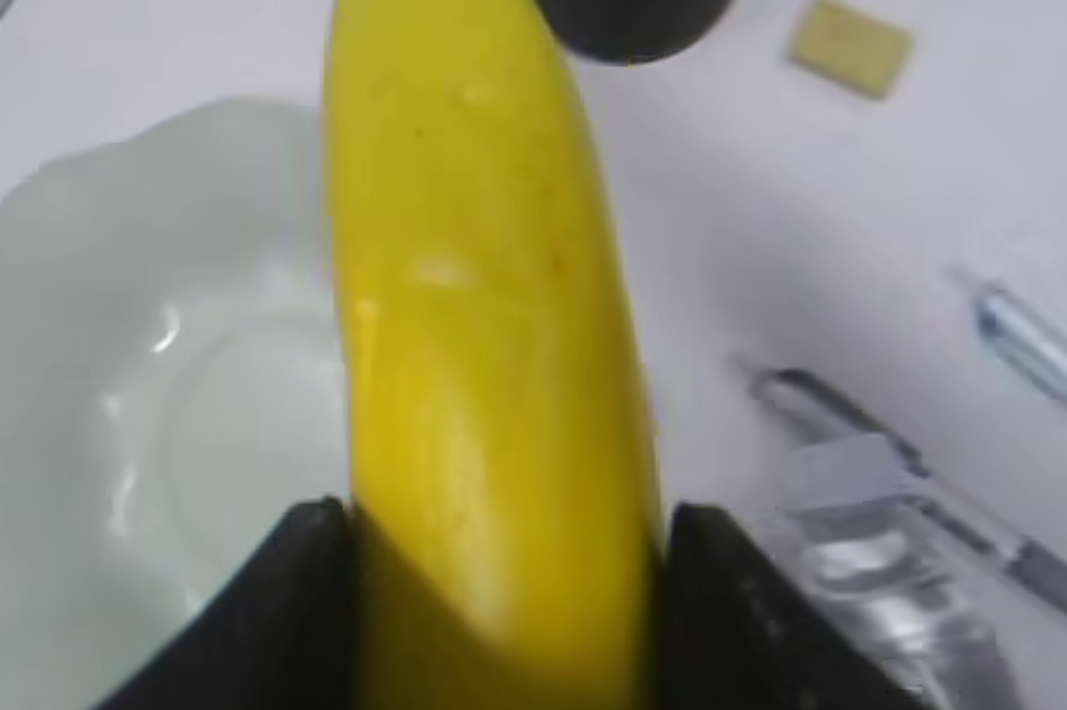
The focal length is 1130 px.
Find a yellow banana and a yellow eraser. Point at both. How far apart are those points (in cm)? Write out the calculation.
Yellow banana: at (504, 462), depth: about 10.2 cm
Yellow eraser: at (840, 44), depth: about 35.0 cm
Difference in the image plane: about 14.1 cm
Depth difference = 35.0 - 10.2 = 24.8 cm
Distance = sqrt(difference in the image plane^2 + depth difference^2) = sqrt(14.1^2 + 24.8^2) = 28.5 cm
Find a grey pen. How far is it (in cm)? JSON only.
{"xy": [819, 412], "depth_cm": 34.0}
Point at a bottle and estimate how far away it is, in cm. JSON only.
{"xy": [851, 543], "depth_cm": 31.5}
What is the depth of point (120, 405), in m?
0.38
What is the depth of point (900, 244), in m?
0.34
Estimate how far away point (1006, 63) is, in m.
0.35
